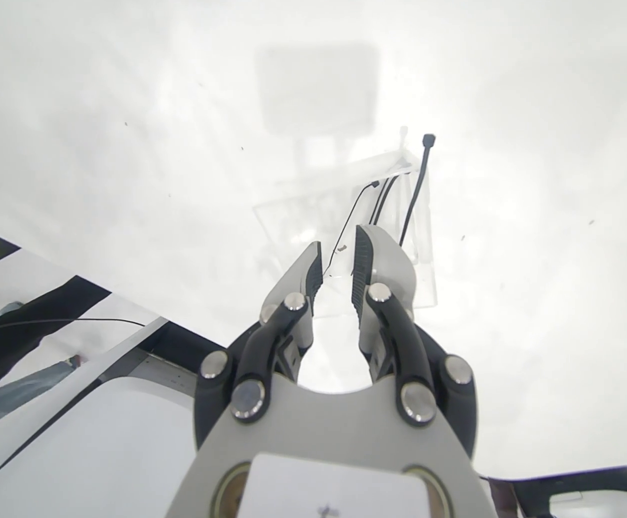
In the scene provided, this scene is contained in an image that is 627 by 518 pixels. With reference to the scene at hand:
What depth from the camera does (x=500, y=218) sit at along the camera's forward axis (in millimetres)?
139

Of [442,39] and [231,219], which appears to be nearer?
[442,39]

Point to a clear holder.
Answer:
(295, 207)

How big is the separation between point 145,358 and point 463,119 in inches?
30.16

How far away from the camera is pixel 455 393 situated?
61 mm

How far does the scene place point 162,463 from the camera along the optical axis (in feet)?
0.951

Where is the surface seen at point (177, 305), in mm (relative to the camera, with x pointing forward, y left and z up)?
(262, 145, -48)

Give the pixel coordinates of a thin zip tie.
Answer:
[351, 209]

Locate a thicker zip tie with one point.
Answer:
(415, 193)

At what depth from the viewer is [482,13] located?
8.8 centimetres

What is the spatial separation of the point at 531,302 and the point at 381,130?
0.616ft

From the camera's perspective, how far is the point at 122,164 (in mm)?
172

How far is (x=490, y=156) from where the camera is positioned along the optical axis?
0.392ft

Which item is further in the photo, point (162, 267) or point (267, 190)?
point (162, 267)

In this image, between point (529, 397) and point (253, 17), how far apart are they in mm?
416

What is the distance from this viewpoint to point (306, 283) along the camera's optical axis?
0.100 m

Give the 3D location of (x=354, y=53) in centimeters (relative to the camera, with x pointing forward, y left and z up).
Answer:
(10.6, -2.2, 10.8)

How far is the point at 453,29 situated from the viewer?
9.3cm

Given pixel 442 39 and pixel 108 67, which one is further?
pixel 108 67

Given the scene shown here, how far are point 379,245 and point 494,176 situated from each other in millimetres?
97
